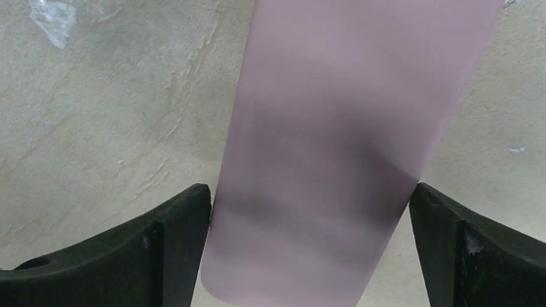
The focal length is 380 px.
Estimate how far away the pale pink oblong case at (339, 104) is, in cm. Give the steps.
Actual size ~ 6.8 cm
Edge pixels: (239, 83), (442, 126)
Apparent size = sqrt((442 - 239)**2 + (126 - 83)**2) = 208 px
Depth = focal length * actual size / apparent size = 380 * 6.8 / 208 = 12.4 cm
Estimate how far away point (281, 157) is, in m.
0.131
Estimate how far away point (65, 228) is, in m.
0.185
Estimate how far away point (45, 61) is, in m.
0.146
